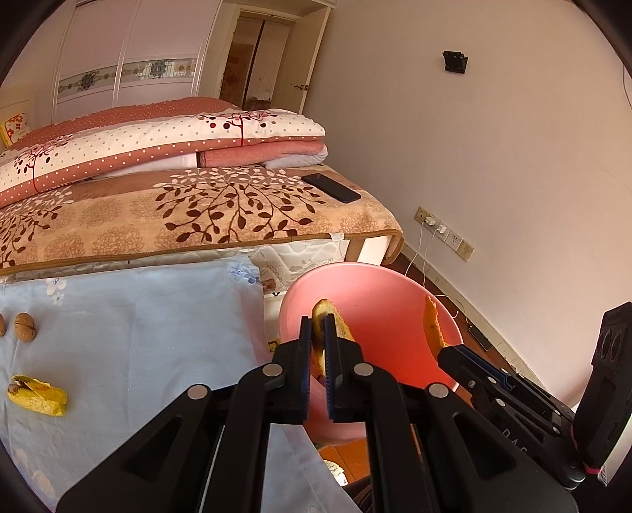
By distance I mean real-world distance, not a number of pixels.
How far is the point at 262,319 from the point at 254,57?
143.90 inches

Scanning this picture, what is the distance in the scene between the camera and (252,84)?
2.681 metres

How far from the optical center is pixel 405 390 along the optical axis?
0.073 m

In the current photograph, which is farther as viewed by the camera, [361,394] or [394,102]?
[394,102]

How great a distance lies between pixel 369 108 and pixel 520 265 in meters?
1.476

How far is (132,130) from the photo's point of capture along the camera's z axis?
1.281 feet

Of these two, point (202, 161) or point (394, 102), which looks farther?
point (394, 102)

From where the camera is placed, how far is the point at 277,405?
0.067m

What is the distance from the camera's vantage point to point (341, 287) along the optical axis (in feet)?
1.131

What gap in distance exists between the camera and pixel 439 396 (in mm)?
62

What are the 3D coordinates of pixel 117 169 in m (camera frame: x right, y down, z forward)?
(-0.487, -0.223, 0.412)

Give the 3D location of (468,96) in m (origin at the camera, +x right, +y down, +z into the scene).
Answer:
(0.817, -0.883, 0.893)

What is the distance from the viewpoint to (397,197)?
1.481 meters

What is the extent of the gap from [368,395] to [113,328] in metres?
0.275

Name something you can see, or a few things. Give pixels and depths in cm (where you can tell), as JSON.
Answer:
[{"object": "pink bin", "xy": [395, 282], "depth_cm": 34.1}, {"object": "bread slice", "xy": [325, 308], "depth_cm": 12.6}, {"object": "blue cloth", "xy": [138, 336], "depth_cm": 20.1}, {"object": "yellow wrapper", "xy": [38, 397]}, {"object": "bed", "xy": [198, 221], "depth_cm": 38.7}]

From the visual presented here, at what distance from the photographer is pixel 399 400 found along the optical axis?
6.2cm

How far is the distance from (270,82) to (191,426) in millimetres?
3791

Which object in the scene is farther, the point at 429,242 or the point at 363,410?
the point at 429,242
